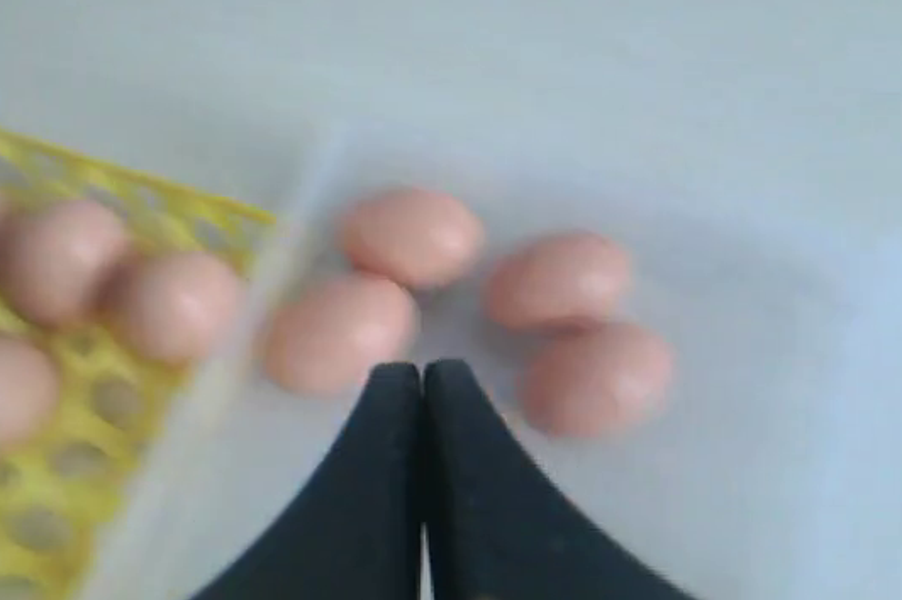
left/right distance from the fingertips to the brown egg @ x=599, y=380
6.7 cm to the right
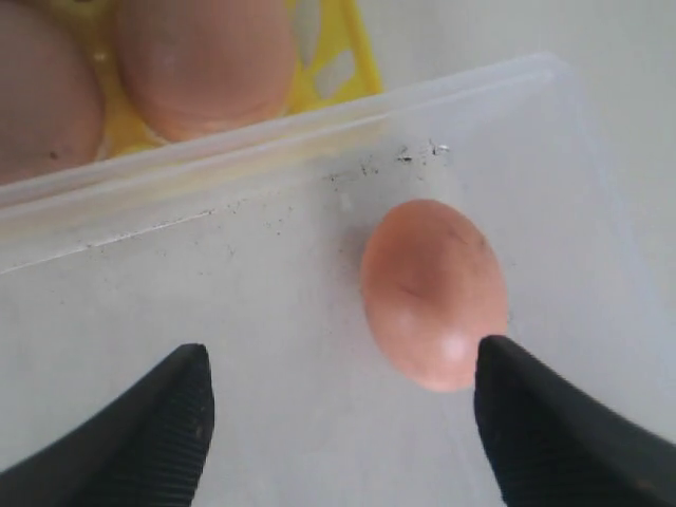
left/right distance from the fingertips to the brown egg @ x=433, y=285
2.6 cm to the right
